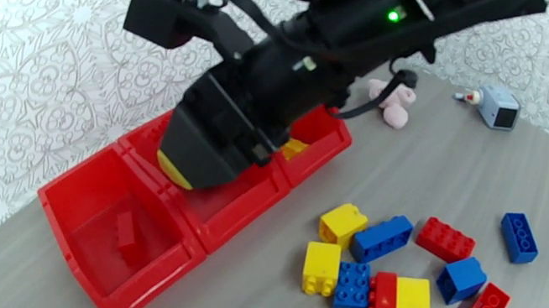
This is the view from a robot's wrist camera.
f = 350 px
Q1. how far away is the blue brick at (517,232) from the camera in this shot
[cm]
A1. Depth: 34.9 cm.

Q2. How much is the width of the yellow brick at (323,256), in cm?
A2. Somewhere near 3.2 cm.

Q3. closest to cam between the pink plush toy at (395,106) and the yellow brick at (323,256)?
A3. The closer one is the yellow brick.

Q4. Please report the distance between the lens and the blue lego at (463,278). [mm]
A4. I'd say 301 mm.

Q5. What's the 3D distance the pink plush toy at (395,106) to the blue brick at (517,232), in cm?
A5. 27.4 cm

